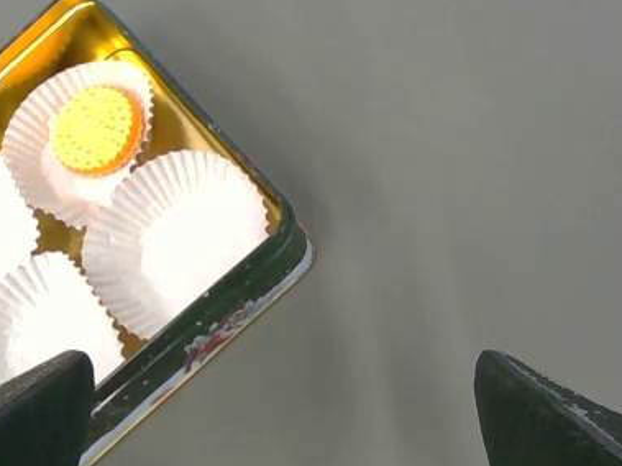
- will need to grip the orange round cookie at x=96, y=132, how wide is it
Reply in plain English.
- Probably around 4.9 centimetres.
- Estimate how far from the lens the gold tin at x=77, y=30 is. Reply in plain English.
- Around 32.2 centimetres.
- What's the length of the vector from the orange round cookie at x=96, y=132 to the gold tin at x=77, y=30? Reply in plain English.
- Somewhere around 5.2 centimetres.
